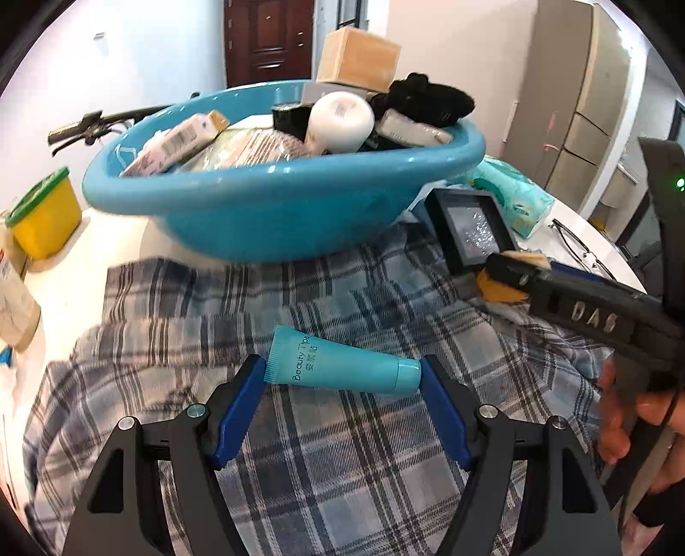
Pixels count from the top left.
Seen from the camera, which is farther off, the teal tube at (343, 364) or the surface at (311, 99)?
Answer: In terms of distance to the camera, between the teal tube at (343, 364) and the surface at (311, 99) the larger belongs to the surface at (311, 99).
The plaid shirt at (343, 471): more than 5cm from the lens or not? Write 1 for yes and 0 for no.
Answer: 1
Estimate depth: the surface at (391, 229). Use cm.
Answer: The surface at (391, 229) sits 20cm from the camera.
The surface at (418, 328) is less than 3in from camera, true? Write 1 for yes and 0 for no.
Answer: 0
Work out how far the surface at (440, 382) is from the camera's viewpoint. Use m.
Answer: The camera sees the surface at (440, 382) at a depth of 0.09m.
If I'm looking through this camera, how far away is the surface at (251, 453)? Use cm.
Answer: The z-distance from the camera to the surface at (251, 453) is 10cm.
